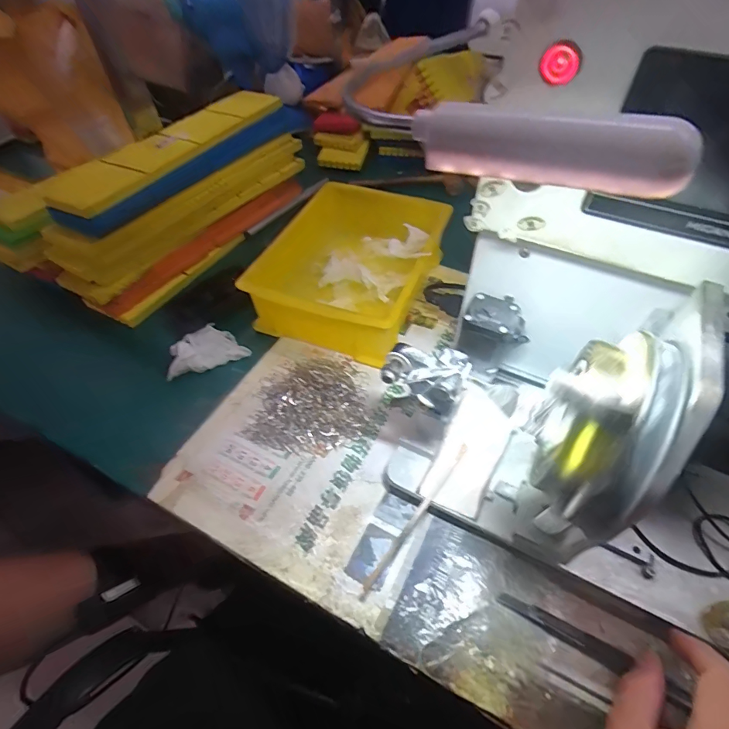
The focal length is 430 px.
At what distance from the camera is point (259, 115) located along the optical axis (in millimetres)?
605

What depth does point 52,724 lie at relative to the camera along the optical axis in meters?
0.40

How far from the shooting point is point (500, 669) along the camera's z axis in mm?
302

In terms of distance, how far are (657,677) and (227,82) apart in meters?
0.90

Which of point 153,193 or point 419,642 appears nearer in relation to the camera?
point 419,642

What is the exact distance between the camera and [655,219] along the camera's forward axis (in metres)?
0.25

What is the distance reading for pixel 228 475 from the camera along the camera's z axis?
0.40 m

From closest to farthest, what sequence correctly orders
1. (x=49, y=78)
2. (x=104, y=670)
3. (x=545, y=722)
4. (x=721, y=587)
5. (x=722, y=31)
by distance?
(x=722, y=31) < (x=545, y=722) < (x=721, y=587) < (x=104, y=670) < (x=49, y=78)

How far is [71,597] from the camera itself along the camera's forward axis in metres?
0.44

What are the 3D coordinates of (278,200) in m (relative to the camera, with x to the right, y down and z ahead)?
(-0.130, -0.247, 0.652)

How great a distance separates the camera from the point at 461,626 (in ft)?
1.04

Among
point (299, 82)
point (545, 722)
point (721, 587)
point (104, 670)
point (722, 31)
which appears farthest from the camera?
point (299, 82)

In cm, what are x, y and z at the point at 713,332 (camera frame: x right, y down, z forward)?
(18.2, -1.7, 22.6)

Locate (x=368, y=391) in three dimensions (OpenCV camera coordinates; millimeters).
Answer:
(4, 28, 452)

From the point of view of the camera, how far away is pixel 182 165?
0.51 meters

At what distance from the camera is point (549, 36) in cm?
22.7

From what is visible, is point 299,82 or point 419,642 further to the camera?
point 299,82

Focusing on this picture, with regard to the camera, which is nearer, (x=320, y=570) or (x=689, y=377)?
(x=689, y=377)

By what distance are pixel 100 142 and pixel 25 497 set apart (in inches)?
37.31

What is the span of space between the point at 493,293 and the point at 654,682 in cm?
29.8

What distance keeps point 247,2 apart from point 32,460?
1.14 metres

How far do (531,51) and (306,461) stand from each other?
344mm

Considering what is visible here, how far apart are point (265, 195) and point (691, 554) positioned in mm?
632
